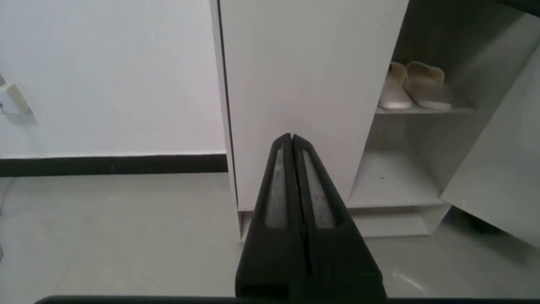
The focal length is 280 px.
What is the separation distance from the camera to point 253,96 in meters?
0.45

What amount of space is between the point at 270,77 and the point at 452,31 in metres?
0.52

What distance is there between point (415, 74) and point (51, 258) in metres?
1.01

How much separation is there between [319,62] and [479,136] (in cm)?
38.9

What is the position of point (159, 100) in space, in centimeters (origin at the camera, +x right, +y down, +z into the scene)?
(-29.8, -15.1, 76.1)

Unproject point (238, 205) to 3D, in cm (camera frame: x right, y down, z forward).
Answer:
(-6.9, 11.1, 62.3)

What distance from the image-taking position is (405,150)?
80.6 centimetres

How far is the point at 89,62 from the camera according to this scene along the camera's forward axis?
68.6 centimetres

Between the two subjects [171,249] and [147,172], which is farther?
[147,172]

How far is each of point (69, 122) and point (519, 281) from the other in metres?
1.28

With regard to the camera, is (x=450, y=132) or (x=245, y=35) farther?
(x=450, y=132)

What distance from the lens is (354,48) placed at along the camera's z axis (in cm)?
41.1

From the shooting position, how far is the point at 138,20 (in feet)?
2.07

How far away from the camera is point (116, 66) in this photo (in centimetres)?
69.7

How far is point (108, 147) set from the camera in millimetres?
854

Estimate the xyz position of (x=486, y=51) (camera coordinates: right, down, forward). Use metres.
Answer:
(0.433, -0.208, 0.554)

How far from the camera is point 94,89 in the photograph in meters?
0.73

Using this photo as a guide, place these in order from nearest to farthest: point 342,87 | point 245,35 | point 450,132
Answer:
point 245,35, point 342,87, point 450,132

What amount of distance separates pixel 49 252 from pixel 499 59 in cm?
112.3

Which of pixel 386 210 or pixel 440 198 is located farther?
pixel 386 210

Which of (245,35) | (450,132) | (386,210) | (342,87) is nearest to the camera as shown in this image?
(245,35)

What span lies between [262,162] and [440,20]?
561mm

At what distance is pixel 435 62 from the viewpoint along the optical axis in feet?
2.35
